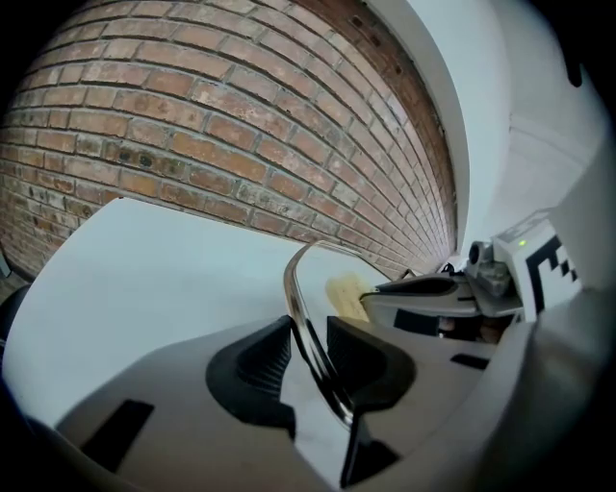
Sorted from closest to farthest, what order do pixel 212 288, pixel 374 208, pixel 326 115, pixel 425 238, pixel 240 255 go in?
1. pixel 212 288
2. pixel 240 255
3. pixel 326 115
4. pixel 374 208
5. pixel 425 238

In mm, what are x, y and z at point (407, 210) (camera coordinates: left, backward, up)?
(-521, -662, 186)

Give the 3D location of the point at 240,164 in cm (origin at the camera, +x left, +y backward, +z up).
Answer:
(15.8, -29.8, 19.3)

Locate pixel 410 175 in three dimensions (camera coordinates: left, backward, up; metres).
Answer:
(-0.450, -0.523, 0.313)

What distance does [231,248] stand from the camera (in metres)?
0.219

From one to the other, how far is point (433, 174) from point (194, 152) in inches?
38.94

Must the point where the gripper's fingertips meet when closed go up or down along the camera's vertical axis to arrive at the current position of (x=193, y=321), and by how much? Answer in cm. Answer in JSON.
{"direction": "down", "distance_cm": 1.9}

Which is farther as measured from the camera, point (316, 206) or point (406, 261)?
point (406, 261)

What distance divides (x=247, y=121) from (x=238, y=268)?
0.312 meters

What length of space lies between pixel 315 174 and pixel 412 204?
0.586 m

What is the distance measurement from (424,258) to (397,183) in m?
1.245

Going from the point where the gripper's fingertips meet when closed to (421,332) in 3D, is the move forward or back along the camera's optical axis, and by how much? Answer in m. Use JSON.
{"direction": "back", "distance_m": 0.020}

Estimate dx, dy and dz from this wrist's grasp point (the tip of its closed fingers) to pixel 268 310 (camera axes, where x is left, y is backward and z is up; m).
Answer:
(0.058, -0.061, -0.028)

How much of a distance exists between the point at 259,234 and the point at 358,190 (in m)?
0.370

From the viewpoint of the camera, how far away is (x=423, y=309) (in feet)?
0.278

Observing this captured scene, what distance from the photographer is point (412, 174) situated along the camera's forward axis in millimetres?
524

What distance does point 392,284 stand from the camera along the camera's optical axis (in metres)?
0.145

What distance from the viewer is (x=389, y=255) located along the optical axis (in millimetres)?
863

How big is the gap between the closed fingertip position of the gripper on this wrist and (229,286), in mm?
119

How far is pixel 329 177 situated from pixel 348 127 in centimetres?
15.4

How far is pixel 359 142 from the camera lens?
367 millimetres

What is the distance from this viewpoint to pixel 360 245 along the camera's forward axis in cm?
66.9

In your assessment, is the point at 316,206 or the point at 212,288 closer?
the point at 212,288

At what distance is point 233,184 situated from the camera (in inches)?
12.55

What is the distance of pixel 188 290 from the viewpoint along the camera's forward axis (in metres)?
0.129

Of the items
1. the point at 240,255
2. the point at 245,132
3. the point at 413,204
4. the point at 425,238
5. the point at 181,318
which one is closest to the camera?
the point at 181,318

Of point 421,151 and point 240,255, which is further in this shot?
point 421,151
